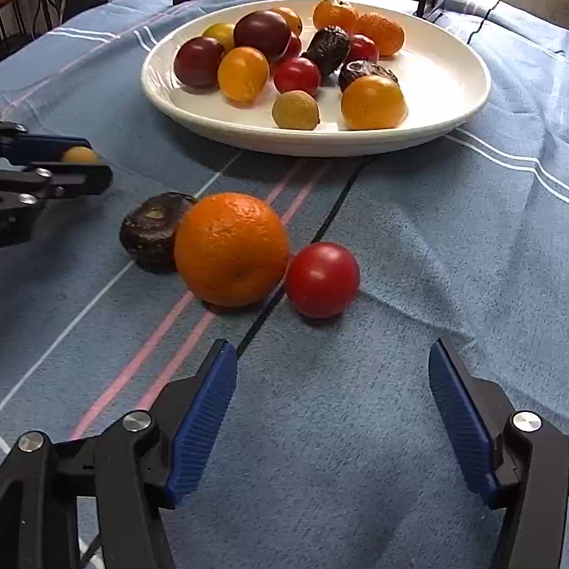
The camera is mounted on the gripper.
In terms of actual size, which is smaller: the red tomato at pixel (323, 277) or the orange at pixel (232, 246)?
the red tomato

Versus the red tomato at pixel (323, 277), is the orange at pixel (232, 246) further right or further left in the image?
left

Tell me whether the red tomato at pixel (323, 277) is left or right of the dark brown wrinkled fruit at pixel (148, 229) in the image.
right

